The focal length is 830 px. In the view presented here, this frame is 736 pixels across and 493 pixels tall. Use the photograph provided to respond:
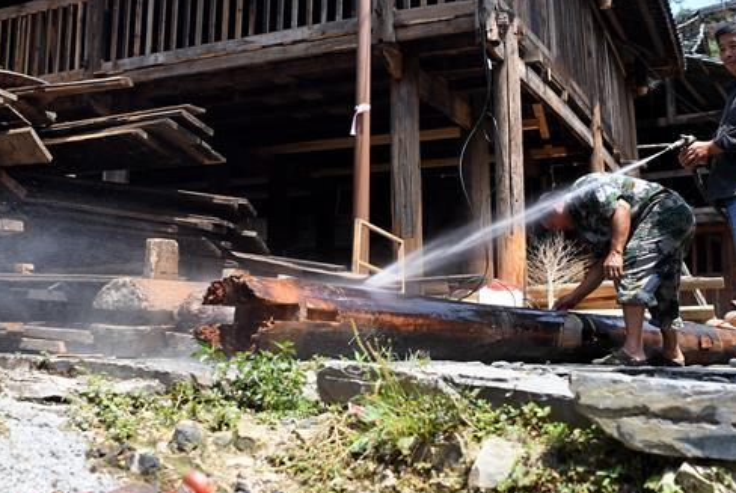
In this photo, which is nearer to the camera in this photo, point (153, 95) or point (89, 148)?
point (89, 148)

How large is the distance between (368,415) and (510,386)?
23.6 inches

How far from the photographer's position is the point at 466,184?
1157cm

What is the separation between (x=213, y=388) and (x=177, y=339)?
1736 millimetres

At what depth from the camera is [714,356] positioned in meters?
7.29

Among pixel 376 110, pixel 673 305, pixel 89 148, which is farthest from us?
pixel 376 110

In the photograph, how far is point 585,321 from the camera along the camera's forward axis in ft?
18.6

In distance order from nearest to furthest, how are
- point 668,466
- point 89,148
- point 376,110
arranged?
point 668,466 < point 89,148 < point 376,110

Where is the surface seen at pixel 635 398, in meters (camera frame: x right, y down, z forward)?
(0.83, 0.47, 2.74)

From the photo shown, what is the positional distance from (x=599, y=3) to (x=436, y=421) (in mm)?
10989

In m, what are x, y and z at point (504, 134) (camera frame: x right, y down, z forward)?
(1.32, -1.10, 8.23)

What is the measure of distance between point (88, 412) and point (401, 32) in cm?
562

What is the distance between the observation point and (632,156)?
16411 mm

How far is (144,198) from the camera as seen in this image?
7.63 m

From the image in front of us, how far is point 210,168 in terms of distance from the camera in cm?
1288

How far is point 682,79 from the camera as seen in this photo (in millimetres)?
18294

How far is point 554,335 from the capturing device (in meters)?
5.36

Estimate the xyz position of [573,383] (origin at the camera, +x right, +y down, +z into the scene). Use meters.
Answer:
(0.69, 0.46, 2.93)

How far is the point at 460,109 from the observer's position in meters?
10.7

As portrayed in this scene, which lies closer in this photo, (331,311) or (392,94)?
(331,311)

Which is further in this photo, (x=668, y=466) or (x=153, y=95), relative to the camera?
(x=153, y=95)

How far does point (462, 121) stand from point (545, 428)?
7.99 meters

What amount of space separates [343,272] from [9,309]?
328 centimetres
